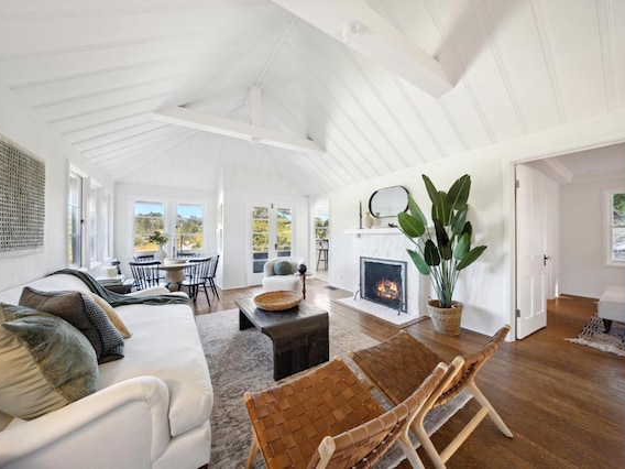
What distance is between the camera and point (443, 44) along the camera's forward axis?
7.02 ft

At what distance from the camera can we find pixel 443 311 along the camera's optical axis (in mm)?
2879

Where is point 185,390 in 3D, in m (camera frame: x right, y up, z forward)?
(-0.61, -0.76, 1.20)

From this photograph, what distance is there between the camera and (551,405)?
1695 millimetres

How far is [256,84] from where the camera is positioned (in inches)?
146

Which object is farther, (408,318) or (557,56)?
(408,318)

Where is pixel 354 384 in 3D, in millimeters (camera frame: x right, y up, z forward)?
(241, -834, 1339)

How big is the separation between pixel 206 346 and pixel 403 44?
331cm

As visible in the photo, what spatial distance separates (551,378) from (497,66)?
275 cm

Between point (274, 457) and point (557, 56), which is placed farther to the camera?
point (557, 56)

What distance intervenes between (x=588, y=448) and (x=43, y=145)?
4570 millimetres

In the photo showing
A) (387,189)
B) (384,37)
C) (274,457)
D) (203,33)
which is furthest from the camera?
(387,189)

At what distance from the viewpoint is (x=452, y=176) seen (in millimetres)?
3236

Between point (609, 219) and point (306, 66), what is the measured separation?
586cm

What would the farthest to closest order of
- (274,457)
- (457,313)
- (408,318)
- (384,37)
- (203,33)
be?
(408,318) > (457,313) > (203,33) > (384,37) > (274,457)

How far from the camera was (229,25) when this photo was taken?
2113 millimetres

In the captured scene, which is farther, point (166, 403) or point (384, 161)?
point (384, 161)

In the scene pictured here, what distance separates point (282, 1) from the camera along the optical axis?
57.6 inches

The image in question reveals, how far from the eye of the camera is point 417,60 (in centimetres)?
195

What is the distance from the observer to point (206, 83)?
118 inches

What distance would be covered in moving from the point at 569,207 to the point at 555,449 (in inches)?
206

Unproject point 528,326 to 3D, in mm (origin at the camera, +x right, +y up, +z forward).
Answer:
(2598, -1100, 2828)

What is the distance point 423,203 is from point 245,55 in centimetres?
304
